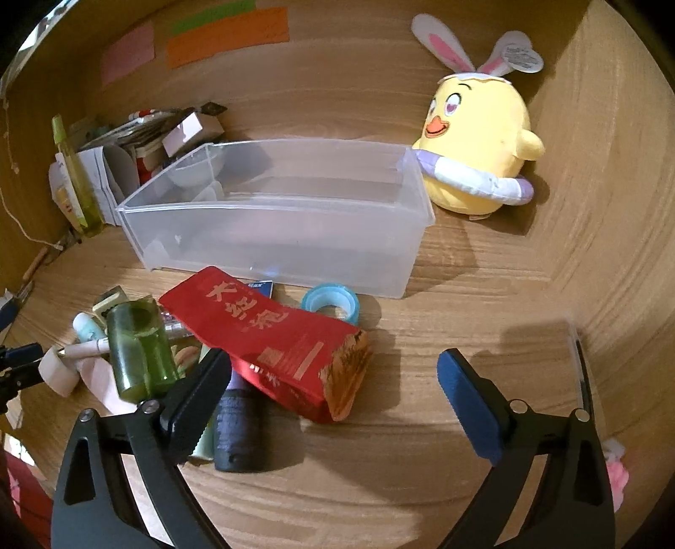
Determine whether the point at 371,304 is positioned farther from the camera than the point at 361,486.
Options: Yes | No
Yes
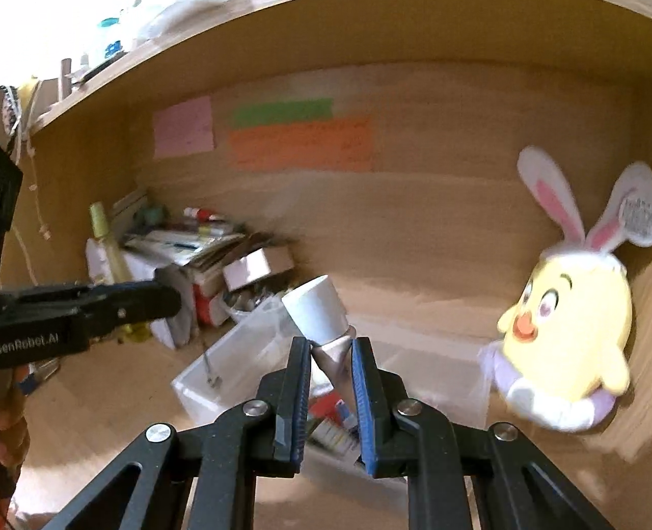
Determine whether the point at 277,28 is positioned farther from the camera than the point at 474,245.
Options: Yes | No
No
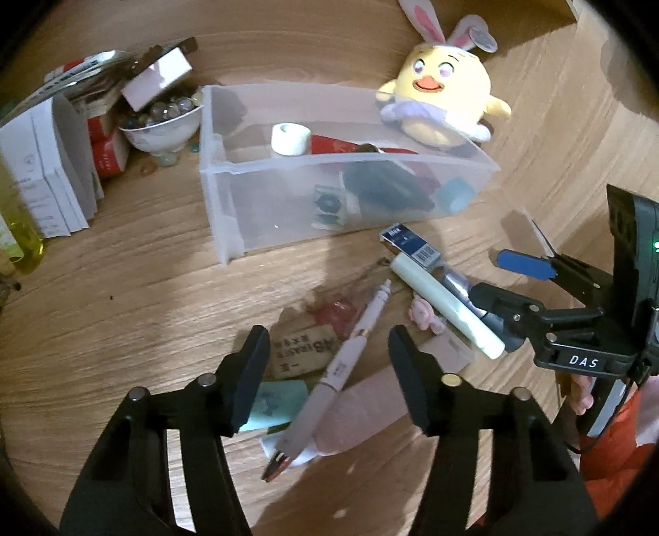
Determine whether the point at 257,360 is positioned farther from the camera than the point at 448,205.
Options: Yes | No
No
